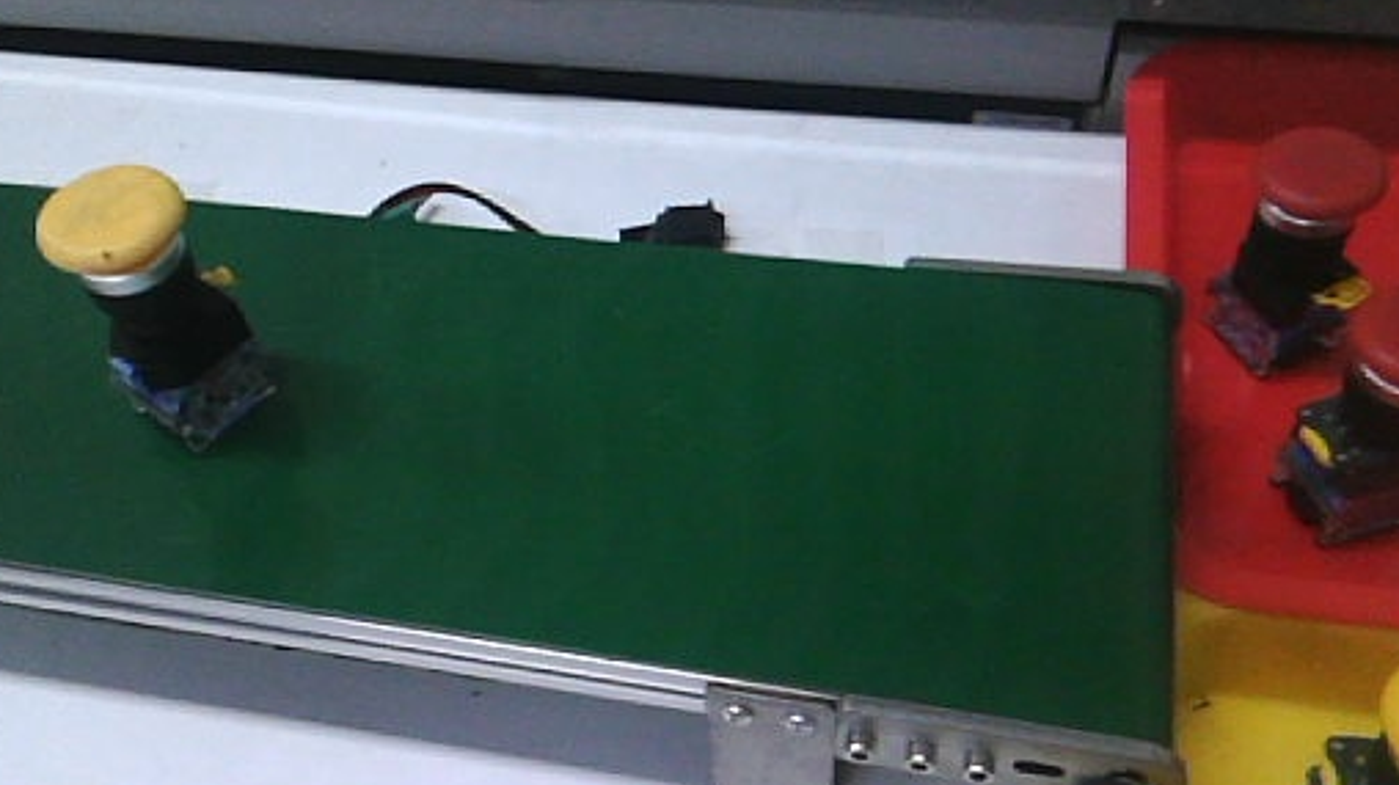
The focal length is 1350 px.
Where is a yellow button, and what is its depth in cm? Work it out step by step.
Location: (108, 224)
Edge pixels: (37, 220), (183, 220)
Span in pixels = 183 − 37 = 146 px
Physical span ≈ 3.6 cm
Depth = focal length × physical span / span in pixels = 1350 × 3.6 / 146 = 33.3 cm
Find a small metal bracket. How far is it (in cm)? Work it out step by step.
Location: (769, 734)
Edge pixels: (712, 751), (833, 755)
Span in pixels = √((833 − 712)² + (755 − 751)²) = 121 px
Physical span ≈ 3.3 cm
Depth = focal length × physical span / span in pixels = 1350 × 3.3 / 121 = 36.8 cm
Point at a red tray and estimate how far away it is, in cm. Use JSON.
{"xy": [1204, 106], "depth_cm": 51.8}
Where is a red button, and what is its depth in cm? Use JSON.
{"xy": [1320, 174], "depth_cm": 40.5}
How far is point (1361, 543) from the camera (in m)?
0.42
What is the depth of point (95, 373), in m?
0.42
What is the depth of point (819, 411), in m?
0.38
